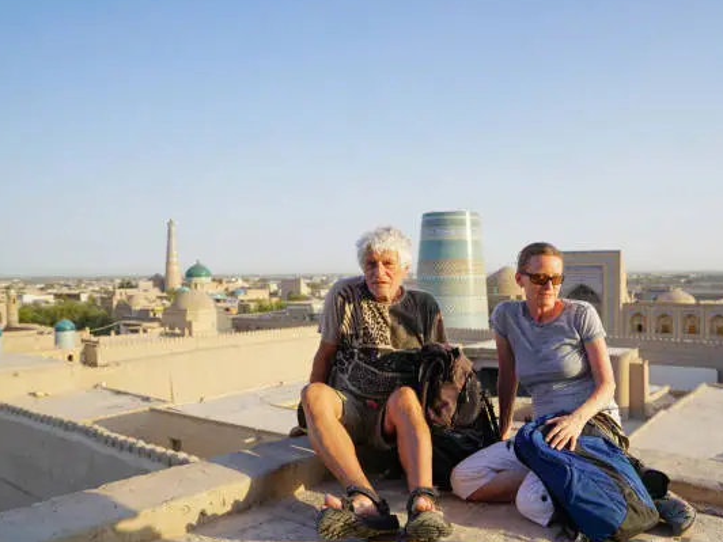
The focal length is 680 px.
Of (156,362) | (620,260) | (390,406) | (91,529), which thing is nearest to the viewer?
(91,529)

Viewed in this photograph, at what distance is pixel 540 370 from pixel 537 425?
0.30 m

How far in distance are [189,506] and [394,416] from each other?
72 cm

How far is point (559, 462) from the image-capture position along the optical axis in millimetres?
1995

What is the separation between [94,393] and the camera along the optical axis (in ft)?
35.9

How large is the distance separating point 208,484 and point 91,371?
10469mm

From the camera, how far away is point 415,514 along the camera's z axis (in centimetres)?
198

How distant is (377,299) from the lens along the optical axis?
2585 millimetres

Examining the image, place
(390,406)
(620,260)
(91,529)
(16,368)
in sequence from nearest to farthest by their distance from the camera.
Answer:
(91,529) < (390,406) < (16,368) < (620,260)

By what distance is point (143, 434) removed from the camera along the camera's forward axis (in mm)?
9362

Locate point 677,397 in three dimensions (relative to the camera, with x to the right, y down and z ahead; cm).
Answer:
(553, 221, 1197)

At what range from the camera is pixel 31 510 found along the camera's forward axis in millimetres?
1955

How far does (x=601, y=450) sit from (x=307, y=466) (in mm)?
1028

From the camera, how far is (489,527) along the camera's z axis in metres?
2.06

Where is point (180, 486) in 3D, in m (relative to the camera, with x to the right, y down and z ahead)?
(-0.58, 0.70, 2.17)

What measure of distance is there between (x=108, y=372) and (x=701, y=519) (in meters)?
11.6

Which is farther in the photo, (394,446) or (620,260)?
(620,260)

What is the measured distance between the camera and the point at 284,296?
5395 cm

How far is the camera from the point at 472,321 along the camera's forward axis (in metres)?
18.5

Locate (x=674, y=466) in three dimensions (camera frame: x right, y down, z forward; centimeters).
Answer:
(112, 70, 243)

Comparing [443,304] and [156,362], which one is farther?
[443,304]

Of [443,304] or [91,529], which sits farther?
[443,304]

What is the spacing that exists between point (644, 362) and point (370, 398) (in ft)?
29.7
